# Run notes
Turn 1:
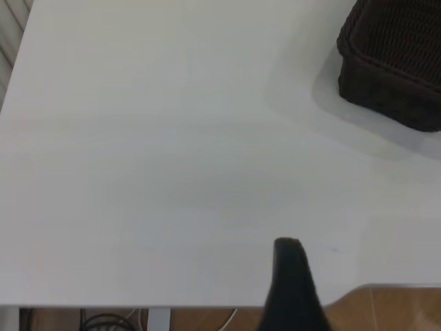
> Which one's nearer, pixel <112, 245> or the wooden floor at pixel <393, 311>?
pixel <112, 245>
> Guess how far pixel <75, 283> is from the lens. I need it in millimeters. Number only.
460
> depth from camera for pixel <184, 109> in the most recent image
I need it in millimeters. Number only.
560
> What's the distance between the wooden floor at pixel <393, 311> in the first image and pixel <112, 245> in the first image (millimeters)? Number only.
1187
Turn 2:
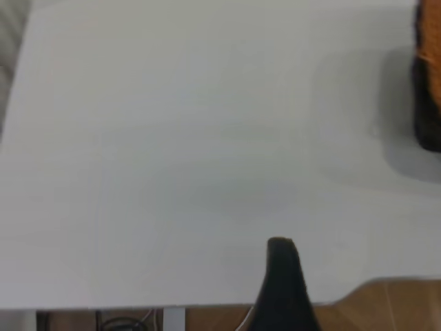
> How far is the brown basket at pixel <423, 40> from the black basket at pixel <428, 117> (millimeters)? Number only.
84
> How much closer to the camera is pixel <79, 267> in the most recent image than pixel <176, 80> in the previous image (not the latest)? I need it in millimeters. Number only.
106
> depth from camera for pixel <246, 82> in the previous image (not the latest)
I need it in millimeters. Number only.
581
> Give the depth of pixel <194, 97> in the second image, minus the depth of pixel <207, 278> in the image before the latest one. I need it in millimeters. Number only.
107
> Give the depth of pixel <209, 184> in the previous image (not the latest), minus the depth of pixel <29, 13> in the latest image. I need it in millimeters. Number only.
-133
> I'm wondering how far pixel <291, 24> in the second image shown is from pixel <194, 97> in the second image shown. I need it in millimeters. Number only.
188
